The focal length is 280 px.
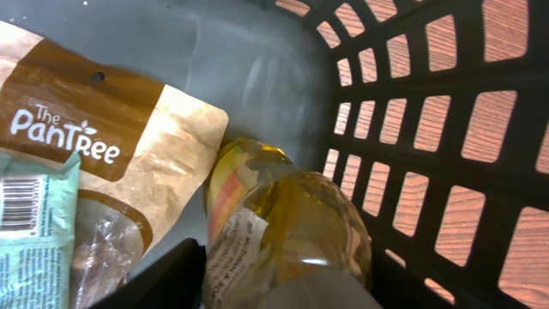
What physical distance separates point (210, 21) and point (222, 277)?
163mm

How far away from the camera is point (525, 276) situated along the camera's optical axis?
0.315m

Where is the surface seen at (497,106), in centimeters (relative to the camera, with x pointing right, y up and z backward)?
(21.9, 4.8, -27.2)

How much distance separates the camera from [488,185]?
0.298 ft

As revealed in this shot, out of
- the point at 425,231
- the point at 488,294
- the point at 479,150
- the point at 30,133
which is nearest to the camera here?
the point at 488,294

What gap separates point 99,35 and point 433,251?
211 mm

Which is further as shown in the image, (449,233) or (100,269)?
(449,233)

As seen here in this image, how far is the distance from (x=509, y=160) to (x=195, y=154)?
0.156m

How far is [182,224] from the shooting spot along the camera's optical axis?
0.189 meters

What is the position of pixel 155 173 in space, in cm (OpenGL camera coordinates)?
(-7.2, -1.1, -16.6)

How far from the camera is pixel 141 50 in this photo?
6.91 inches

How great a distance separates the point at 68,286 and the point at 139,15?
0.161 meters

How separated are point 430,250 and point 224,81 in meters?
0.154

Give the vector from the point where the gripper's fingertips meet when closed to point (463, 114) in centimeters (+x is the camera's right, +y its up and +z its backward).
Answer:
(7.0, 4.9, -0.7)

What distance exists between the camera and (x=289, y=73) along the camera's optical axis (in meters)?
0.197

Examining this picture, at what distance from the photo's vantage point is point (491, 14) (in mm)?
255

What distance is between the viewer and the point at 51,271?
13.9 cm

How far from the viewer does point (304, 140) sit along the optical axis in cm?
20.3

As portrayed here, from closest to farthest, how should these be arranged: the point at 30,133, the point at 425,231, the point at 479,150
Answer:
the point at 425,231 < the point at 30,133 < the point at 479,150

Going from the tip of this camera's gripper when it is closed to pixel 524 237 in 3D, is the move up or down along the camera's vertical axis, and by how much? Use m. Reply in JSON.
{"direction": "down", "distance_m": 0.057}

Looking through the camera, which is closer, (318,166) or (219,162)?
(219,162)

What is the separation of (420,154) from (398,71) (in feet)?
0.138

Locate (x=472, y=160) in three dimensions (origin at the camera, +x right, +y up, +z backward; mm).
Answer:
(69, -2, -97)

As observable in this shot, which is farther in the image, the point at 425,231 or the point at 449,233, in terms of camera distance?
the point at 449,233

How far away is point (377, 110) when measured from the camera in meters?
0.148

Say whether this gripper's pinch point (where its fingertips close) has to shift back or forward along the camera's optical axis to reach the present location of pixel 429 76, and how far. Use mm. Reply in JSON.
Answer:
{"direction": "forward", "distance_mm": 22}

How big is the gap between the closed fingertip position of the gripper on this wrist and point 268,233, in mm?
23
